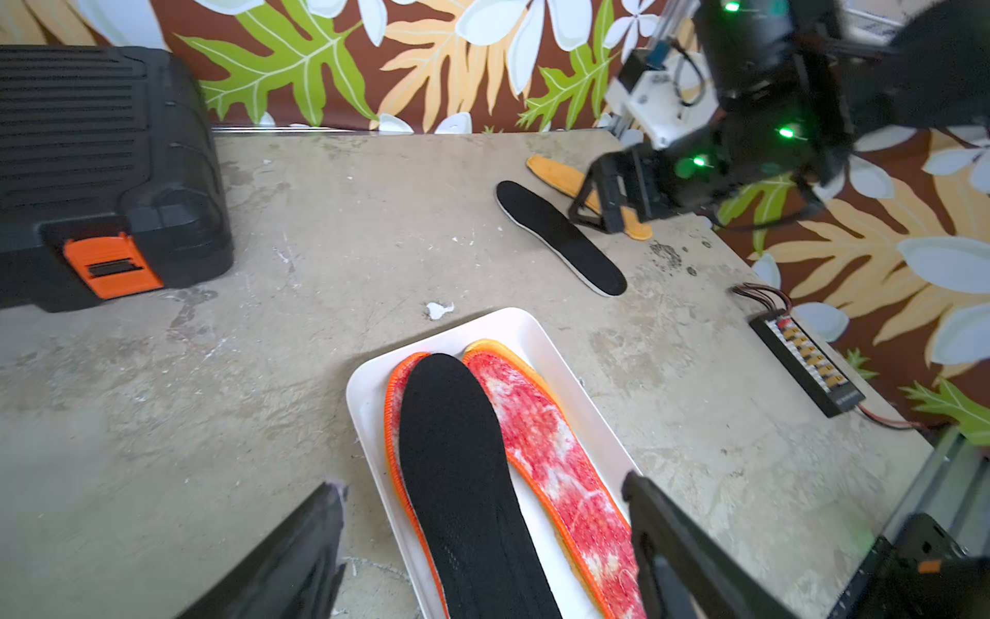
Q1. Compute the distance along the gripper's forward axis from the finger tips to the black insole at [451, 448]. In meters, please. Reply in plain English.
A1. Along the gripper's pointing direction, the black insole at [451, 448] lies ahead of the fingertips by 0.126 m.

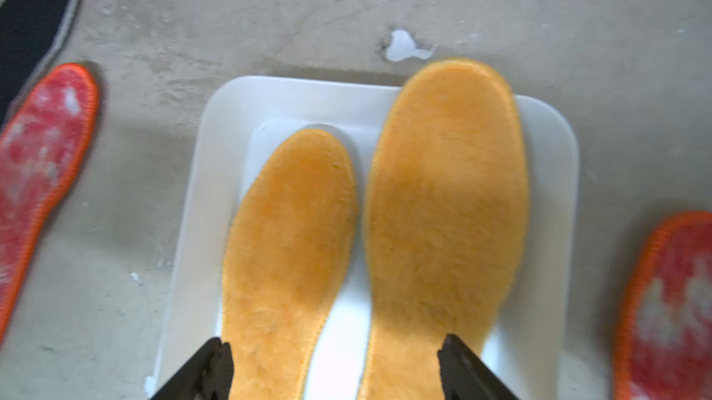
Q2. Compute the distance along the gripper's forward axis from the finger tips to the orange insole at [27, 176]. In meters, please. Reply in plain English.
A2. Along the gripper's pointing direction, the orange insole at [27, 176] lies ahead of the fingertips by 0.133 m.

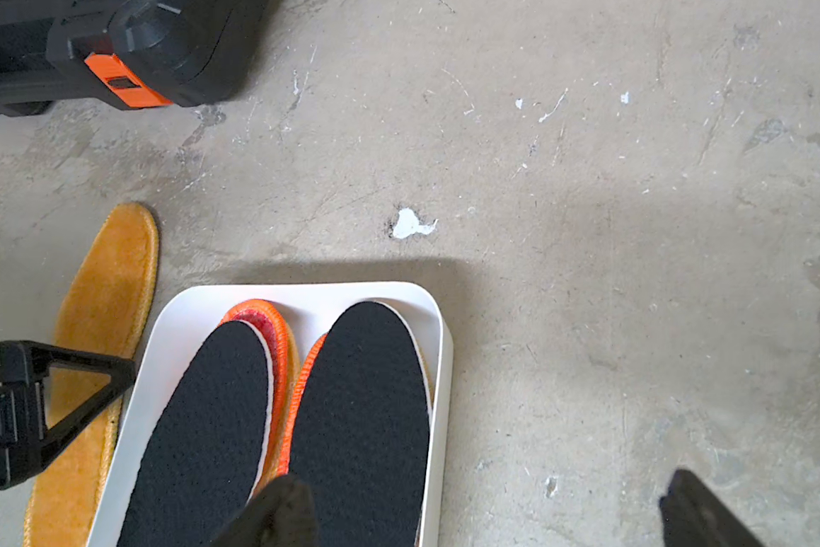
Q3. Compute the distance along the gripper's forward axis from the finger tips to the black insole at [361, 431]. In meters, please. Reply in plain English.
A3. Along the gripper's pointing direction, the black insole at [361, 431] lies ahead of the fingertips by 0.109 m.

